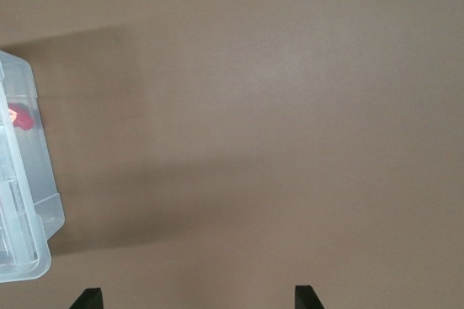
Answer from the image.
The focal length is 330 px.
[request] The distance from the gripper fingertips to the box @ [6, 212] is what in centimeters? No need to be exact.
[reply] 45
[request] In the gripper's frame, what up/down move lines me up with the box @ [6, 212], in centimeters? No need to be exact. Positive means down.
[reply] 4
